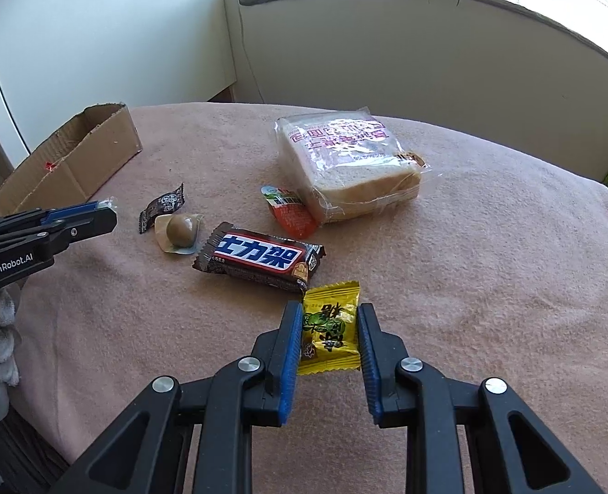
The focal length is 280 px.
The segment joining pixel column 457, row 48 and the yellow packet at column 330, row 327 has a length of sixty-six centimetres.
From where the picture was taken, the yellow packet at column 330, row 327 is about eleven centimetres away.
Measured from the camera, the closer of pixel column 457, row 48 and pixel column 215, row 241 is pixel column 215, row 241.
A string stretched from pixel column 279, row 274 to pixel column 323, row 459 would measure ten centimetres.
The distance between the camera and pixel column 458, row 15 comes out to thirty-eight centimetres.
Pixel column 215, row 241 and pixel column 245, row 333 sit about six centimetres from each other.
